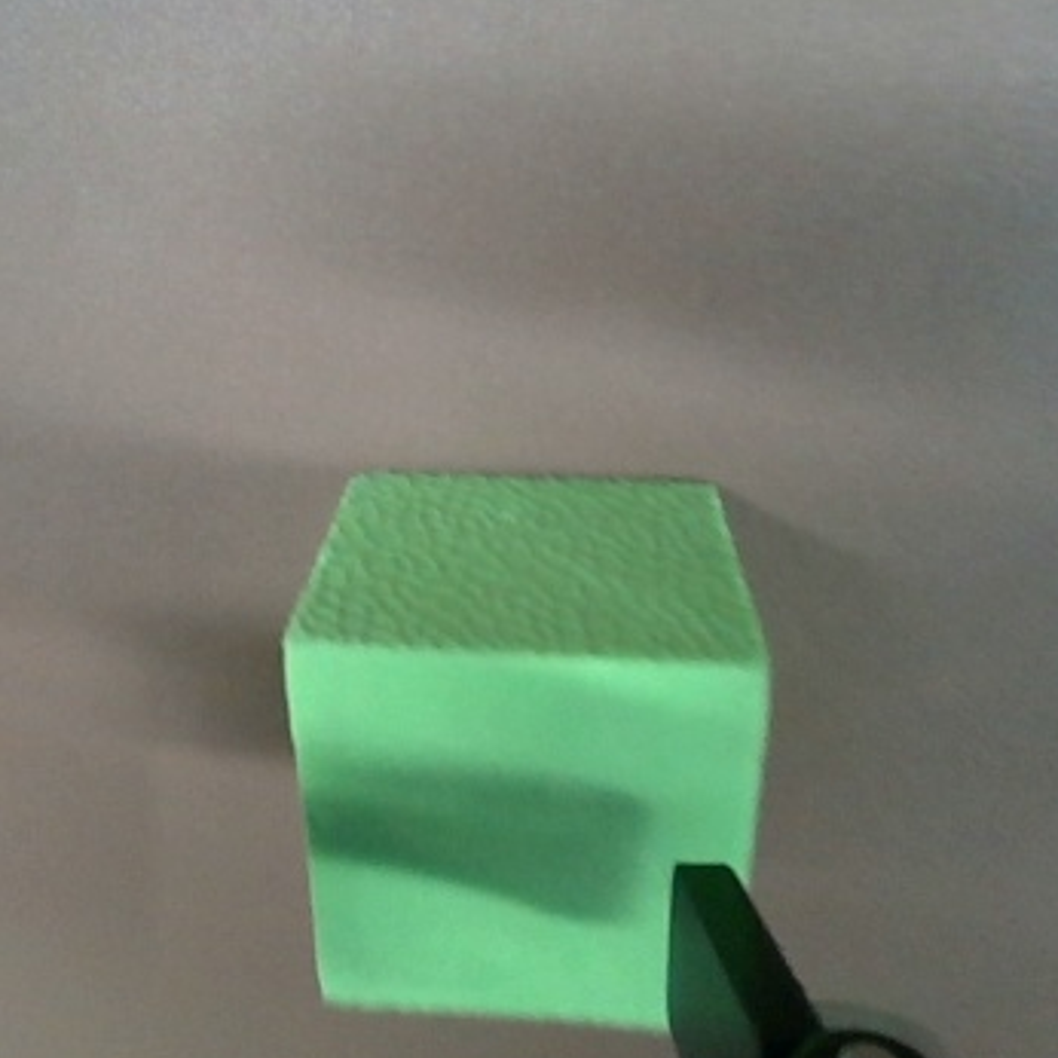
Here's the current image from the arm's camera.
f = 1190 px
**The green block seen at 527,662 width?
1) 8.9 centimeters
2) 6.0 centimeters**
2)

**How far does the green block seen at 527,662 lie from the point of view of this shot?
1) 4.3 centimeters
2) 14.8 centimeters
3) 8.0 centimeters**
2)

